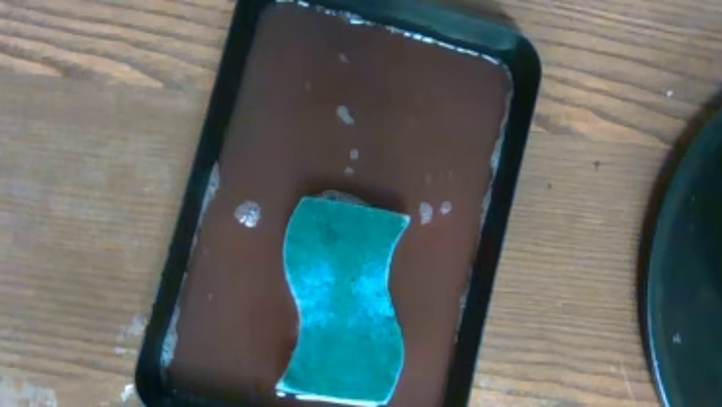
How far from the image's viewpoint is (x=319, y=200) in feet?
1.257

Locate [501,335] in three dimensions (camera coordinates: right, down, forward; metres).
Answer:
(0.094, 0.088, 0.413)

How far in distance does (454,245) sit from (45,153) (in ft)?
0.845

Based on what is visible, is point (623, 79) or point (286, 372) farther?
point (623, 79)

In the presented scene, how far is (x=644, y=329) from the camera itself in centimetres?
42.3

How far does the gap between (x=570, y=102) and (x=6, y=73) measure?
1.179 feet

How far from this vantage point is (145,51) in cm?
41.1

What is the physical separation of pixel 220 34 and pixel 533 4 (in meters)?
0.211

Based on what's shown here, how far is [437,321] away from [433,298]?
0.015 metres

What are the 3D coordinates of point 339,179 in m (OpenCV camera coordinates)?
(-0.013, -0.015, 0.408)

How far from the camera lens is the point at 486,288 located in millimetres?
389

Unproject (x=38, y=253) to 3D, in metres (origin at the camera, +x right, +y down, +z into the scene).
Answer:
(-0.192, 0.030, 0.393)

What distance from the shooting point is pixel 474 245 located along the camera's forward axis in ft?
1.350

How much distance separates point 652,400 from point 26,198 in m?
0.425

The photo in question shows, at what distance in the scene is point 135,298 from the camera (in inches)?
15.56

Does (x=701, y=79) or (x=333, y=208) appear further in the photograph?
(x=701, y=79)

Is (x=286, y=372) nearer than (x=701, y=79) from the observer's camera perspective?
Yes

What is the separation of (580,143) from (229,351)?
0.269m

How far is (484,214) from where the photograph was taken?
1.359 ft

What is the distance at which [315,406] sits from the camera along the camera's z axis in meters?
0.393

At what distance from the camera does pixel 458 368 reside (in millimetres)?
395
